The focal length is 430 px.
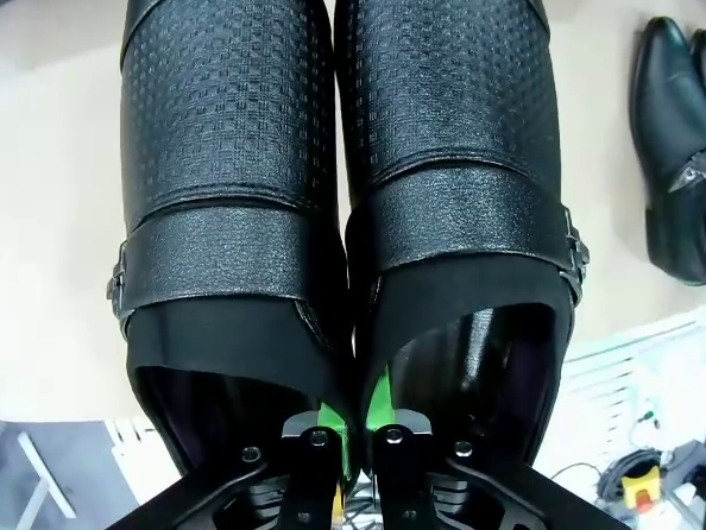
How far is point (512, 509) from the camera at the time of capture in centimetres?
8.1

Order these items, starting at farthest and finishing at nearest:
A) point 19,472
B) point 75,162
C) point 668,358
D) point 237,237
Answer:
point 19,472 → point 668,358 → point 75,162 → point 237,237

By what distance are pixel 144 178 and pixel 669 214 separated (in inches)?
16.71

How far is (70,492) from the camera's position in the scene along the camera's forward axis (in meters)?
1.442

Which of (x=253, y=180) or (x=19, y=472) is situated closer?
(x=253, y=180)

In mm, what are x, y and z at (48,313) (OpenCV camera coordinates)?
(-280, 43, 325)

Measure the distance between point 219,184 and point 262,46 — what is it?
40mm

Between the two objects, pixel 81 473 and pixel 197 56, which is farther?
pixel 81 473

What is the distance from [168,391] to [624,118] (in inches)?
17.24

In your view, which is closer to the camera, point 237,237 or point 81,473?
point 237,237

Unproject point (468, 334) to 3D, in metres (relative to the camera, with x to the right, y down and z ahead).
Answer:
(0.036, 0.021, 0.128)

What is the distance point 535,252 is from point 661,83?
0.362m

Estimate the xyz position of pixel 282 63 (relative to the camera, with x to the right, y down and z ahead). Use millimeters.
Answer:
(-19, -55, 107)

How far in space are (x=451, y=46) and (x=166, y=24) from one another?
8.0cm

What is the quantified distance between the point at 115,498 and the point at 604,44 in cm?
209.9

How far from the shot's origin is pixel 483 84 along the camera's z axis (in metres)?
0.106

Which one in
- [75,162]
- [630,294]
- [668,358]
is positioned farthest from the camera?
[668,358]

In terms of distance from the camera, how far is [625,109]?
34.7 centimetres

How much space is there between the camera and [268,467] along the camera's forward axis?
0.097m

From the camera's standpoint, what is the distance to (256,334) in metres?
0.098

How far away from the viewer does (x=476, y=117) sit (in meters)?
0.106

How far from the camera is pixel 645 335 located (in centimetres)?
59.2

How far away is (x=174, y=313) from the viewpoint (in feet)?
0.319
